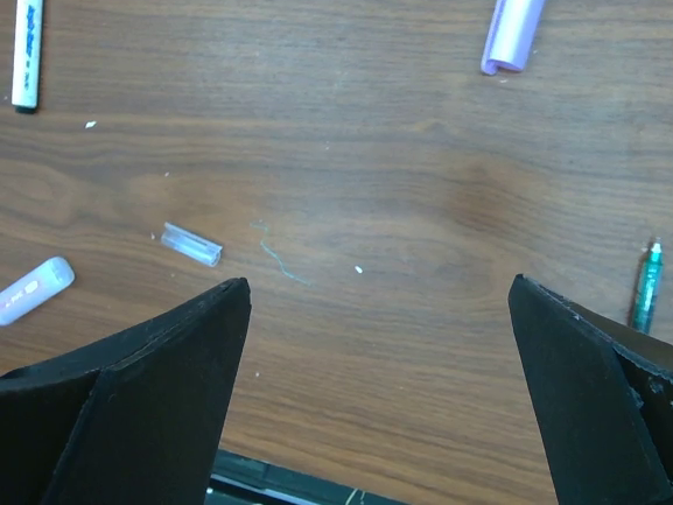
How far is it, along the gripper's heading, from the fingertips to the teal pen at x=651, y=271 (cm)? No need to be exact. Answer in a sentence.
I'd say 6 cm.
What side-to-side motion aligns the claw with the white pen at x=27, y=56 (cm)? No need to be exact. Answer in a sentence.
My estimate is 24 cm left.
Would a 13 cm advance of the TCP along its approach vector fall short of the white pen at x=27, y=56?
Yes
Measure the sideways offset of the teal pen at x=651, y=271 from the jaws. Measure in cm. No need to be exact. Tell me briefly.
Should be 15 cm right.
